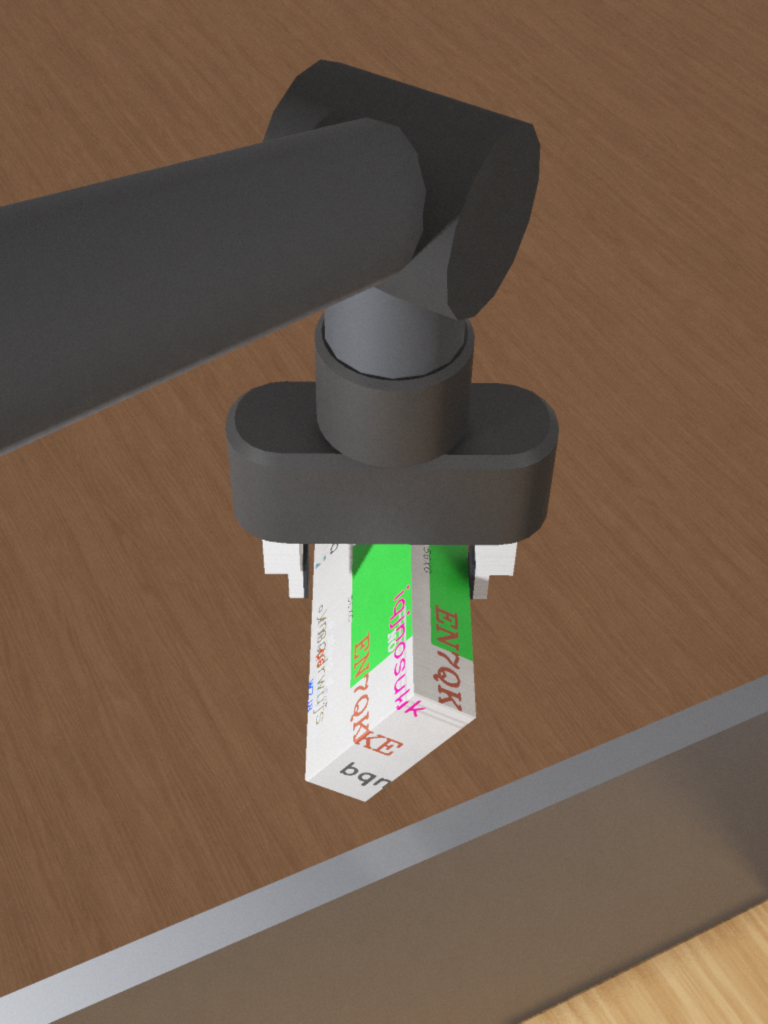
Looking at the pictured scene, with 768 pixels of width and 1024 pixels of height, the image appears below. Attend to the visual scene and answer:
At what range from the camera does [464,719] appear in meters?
0.658

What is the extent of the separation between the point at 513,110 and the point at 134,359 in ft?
11.463

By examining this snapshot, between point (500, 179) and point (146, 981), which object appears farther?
point (146, 981)

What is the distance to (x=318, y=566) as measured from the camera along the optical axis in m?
0.782

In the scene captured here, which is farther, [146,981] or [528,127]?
[146,981]

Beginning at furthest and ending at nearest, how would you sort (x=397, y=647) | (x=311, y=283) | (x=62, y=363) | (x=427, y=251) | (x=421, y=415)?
1. (x=397, y=647)
2. (x=421, y=415)
3. (x=427, y=251)
4. (x=311, y=283)
5. (x=62, y=363)

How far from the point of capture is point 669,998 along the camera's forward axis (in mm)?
879

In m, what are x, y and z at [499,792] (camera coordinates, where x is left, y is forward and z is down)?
(-0.056, 0.706, 0.137)

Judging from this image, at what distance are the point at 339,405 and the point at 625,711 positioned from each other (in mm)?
1745

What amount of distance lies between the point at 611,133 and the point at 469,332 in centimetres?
321.2

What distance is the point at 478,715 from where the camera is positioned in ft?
7.331

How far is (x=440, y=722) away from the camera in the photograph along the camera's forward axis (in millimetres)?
659

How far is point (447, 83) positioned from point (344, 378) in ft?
11.099

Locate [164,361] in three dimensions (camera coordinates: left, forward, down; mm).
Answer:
(59, 387, -40)

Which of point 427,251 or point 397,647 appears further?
point 397,647

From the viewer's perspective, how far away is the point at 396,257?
0.498 meters

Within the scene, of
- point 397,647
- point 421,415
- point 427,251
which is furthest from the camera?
point 397,647

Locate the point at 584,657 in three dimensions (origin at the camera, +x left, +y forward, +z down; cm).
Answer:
(-32.4, 233.6, 23.5)

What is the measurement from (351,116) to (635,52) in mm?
3722

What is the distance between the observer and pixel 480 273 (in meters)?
0.539

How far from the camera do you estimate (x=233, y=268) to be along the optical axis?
1.321 feet

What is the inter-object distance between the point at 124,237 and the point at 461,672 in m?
0.349

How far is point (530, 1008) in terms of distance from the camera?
85.8 centimetres
